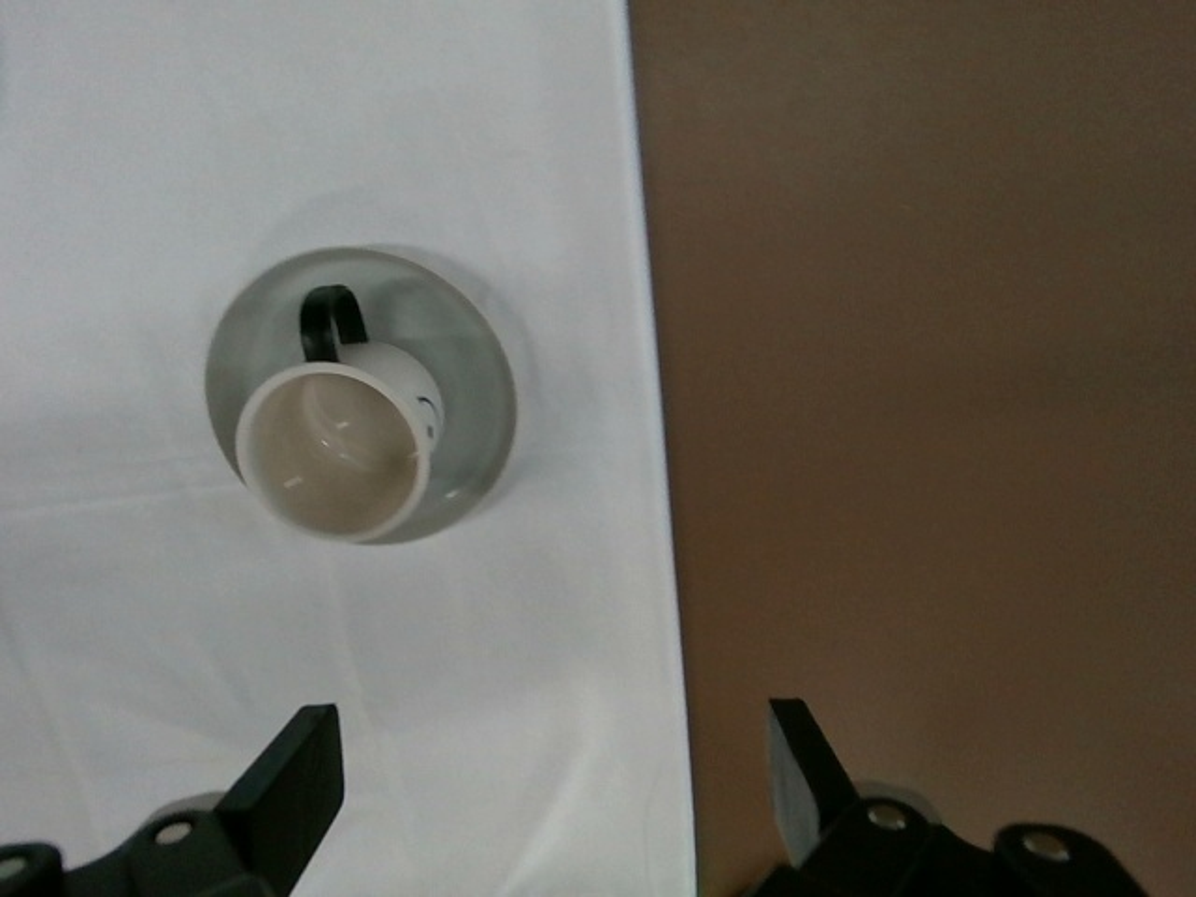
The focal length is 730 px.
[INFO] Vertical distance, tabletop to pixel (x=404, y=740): 0 millimetres.
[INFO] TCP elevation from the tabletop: 301 millimetres.
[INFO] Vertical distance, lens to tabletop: 436 millimetres.
